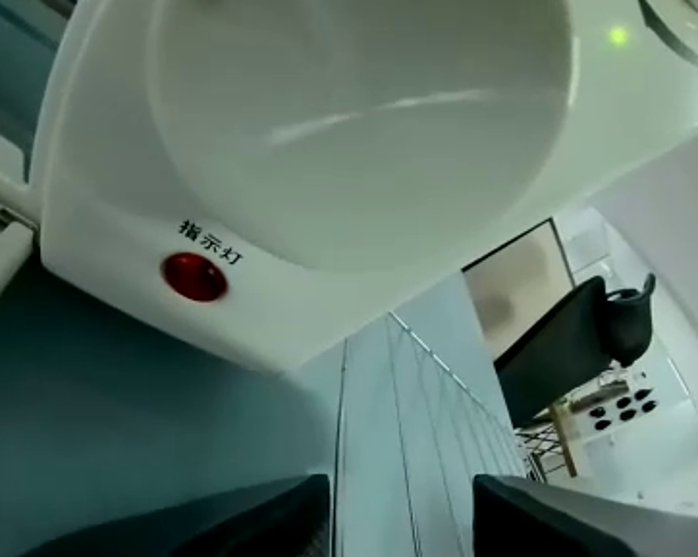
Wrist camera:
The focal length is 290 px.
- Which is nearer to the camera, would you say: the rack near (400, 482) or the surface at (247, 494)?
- the surface at (247, 494)
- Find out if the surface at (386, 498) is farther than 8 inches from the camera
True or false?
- false
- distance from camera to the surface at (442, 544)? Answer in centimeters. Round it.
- 11 centimeters
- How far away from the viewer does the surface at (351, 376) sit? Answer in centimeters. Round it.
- 15 centimeters
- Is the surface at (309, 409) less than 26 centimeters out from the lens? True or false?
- true
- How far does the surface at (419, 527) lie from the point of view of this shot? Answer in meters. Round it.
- 0.11 meters
